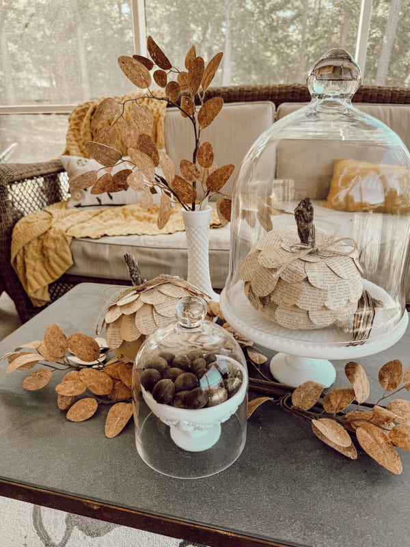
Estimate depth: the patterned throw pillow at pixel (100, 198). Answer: 1.9 m
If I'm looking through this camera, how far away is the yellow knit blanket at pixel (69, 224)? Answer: 1.7 m
